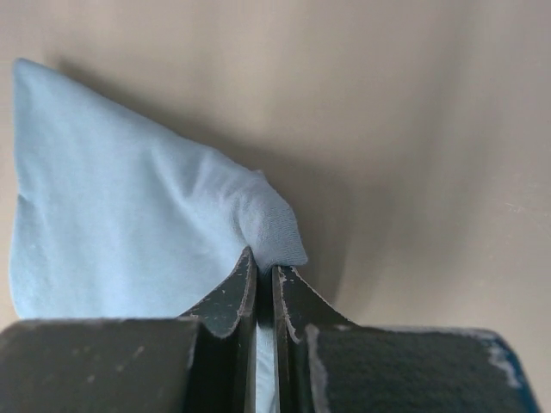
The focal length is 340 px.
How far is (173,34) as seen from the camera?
185mm

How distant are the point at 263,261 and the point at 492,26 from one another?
0.402 ft

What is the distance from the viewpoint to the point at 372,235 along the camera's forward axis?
0.16m

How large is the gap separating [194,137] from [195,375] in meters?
0.18

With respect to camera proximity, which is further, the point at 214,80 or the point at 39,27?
the point at 39,27

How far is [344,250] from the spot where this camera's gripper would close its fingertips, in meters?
0.04

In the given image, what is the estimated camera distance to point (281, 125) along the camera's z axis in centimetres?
16.9

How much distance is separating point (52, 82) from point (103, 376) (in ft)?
0.78

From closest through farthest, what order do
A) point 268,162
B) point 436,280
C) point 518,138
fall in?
point 518,138 < point 436,280 < point 268,162

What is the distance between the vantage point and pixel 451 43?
131mm

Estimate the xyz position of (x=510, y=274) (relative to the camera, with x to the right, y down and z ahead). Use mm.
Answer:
(99, 27, 140)

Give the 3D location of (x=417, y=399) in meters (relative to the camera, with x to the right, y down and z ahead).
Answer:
(0.012, 0.017, 0.029)

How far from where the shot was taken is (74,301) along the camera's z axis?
0.24m

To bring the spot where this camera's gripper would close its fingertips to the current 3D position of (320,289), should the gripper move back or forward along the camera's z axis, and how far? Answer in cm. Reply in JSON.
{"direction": "forward", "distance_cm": 3.1}

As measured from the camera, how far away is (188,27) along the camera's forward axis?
7.07 inches

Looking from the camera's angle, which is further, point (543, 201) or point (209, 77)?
point (209, 77)

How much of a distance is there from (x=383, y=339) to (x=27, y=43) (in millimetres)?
308

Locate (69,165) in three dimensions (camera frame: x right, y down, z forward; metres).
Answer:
(-0.137, -0.029, 0.223)

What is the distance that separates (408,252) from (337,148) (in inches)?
2.32

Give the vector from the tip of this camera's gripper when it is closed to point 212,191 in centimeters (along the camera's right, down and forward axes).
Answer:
(-2.8, -2.9, 2.1)

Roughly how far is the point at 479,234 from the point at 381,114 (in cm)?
6.6

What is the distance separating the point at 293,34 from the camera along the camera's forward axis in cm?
15.7

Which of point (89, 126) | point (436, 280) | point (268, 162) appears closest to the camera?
point (436, 280)

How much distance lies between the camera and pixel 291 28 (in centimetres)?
15.6

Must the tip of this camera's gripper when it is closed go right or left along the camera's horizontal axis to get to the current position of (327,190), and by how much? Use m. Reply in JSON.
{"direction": "right", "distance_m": 0.029}

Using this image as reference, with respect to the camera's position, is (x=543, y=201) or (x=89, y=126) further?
(x=89, y=126)

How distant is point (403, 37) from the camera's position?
138 millimetres
